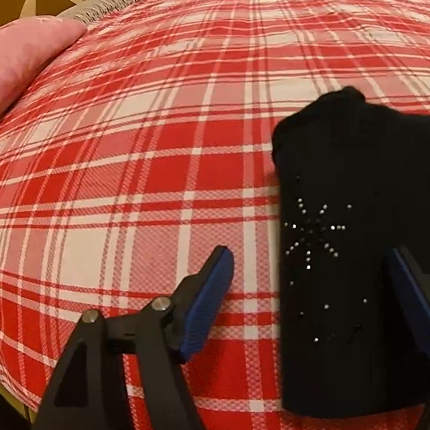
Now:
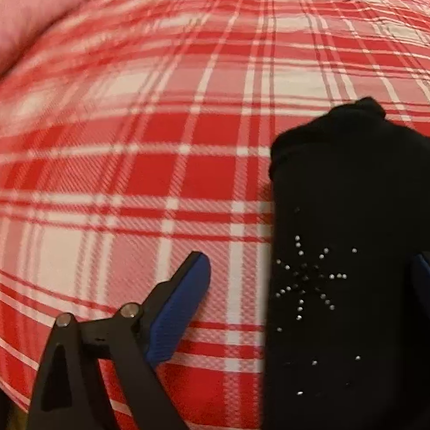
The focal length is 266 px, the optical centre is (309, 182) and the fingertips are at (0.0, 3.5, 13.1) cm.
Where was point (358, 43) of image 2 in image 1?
[343, 50]
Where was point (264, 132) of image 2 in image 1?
[265, 131]
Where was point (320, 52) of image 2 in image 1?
[309, 61]
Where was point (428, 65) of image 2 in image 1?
[409, 62]
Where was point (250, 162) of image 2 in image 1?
[255, 156]
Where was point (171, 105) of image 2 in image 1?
[180, 117]
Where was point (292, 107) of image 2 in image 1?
[289, 110]
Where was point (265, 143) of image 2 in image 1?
[267, 140]
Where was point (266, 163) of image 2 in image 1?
[270, 155]
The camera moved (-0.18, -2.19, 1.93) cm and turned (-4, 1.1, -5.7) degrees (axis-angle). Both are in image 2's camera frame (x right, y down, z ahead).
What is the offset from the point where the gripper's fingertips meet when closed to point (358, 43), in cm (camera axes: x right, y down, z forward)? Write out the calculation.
Same point in image 1: (343, 50)
Lens distortion: too large to triangulate
Estimated depth ≈ 28.3 cm
Right of the camera ≈ 5.8 cm
Down from the camera ≈ -16.6 cm
Offset = (right, down, depth) - fingertips = (5.8, -16.6, 28.3) - (0.0, 3.5, 13.1) = (5.8, -20.1, 15.2) cm
If I closed now, would that point be between the fingertips? no
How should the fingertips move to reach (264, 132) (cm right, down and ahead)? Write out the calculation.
Same point in image 1: (265, 131)
Lens distortion: small
With the camera's turn undone = (265, 131) rotated by (4, -1.1, 5.7) degrees = (265, 107)
Disparity in y = 107 - 132 = -25 px
Pixels from centre = 107 - 182 = -75 px
Depth = (focal length · move down - pixels from centre · move ahead) / disparity = (266 · (-2.19) - (-75) · 1.93) / (-25) = (-582.54 - (-144.75)) / (-25) = -437.79 / (-25) = 17.5 cm
Right of the camera = (x - centre x) · depth / focal length = (264 - 309) · 17.5 / 266 = -3.0 cm
Down from the camera = (y - centre y) · depth / focal length = (132 - 182) · 17.5 / 266 = -3.3 cm
Offset = (right, down, depth) - fingertips = (-3.0, -3.3, 17.5) - (0.0, 3.5, 13.1) = (-3.0, -6.8, 4.4) cm
If I closed now, would that point be between the fingertips? no
